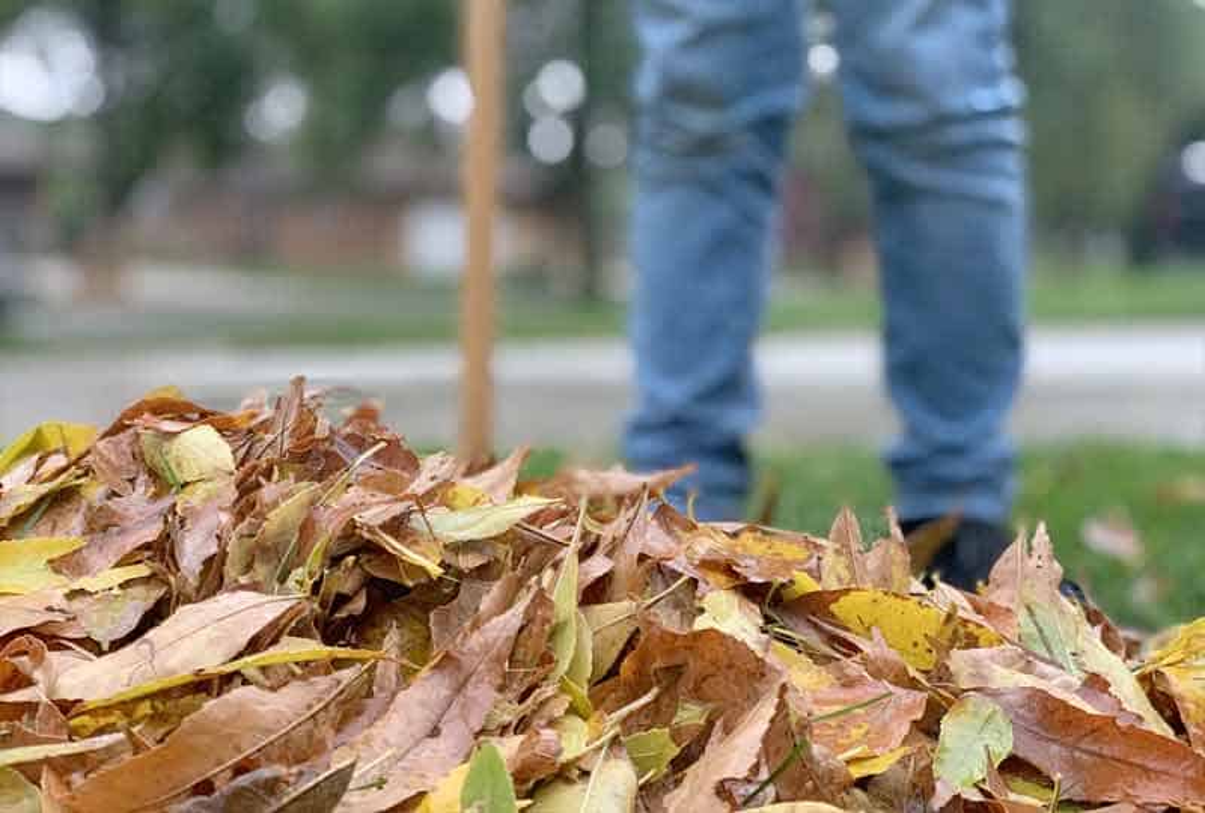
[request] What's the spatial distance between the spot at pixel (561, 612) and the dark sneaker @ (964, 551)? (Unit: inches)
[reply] 35.6 inches
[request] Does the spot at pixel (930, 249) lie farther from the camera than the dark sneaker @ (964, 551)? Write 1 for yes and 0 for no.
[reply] 1
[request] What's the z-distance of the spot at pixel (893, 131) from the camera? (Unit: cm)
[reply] 303.8 centimetres
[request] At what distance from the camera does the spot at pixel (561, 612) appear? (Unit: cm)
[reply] 183.5 centimetres
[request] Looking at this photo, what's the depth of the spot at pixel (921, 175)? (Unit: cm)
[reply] 303.5 centimetres
